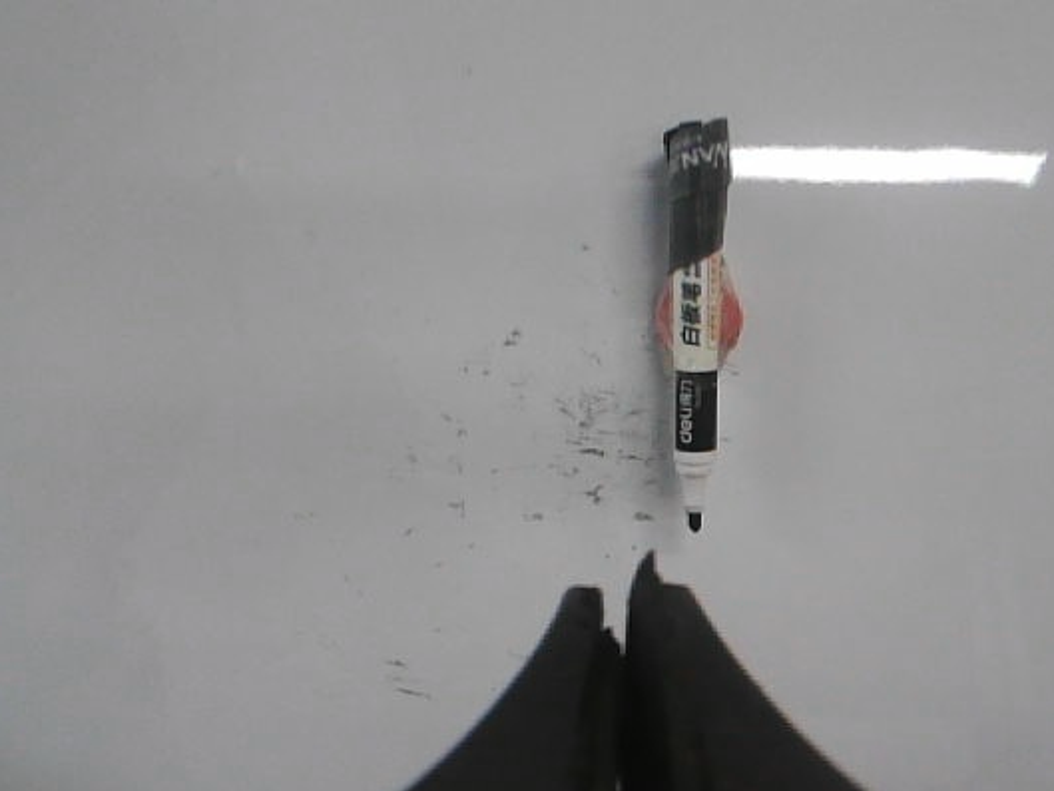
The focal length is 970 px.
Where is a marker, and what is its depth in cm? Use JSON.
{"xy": [696, 148], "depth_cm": 30.1}
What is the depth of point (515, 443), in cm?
35.4
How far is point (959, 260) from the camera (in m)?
0.34
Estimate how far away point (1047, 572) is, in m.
0.36
